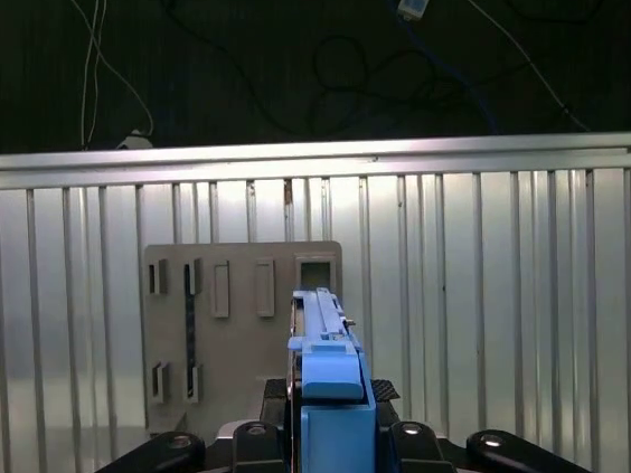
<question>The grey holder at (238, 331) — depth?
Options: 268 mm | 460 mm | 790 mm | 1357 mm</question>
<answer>460 mm</answer>
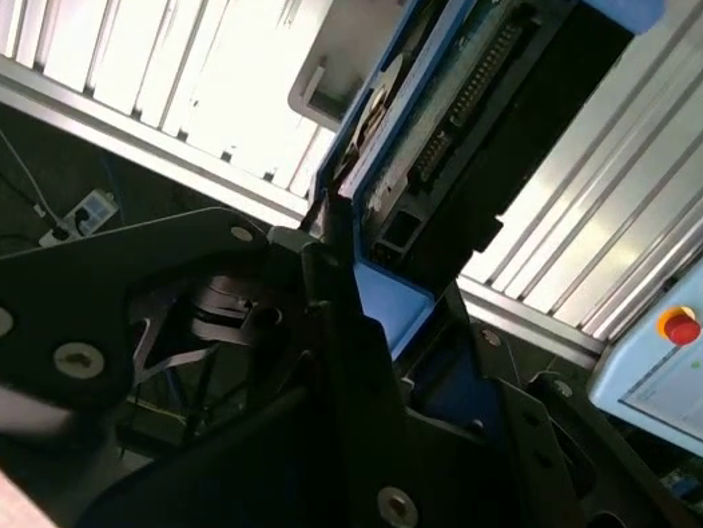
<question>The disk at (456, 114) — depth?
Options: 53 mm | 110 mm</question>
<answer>110 mm</answer>
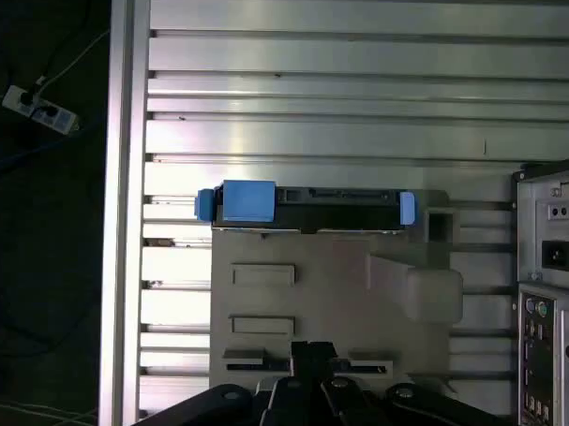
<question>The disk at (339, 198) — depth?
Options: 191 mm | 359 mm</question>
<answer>191 mm</answer>
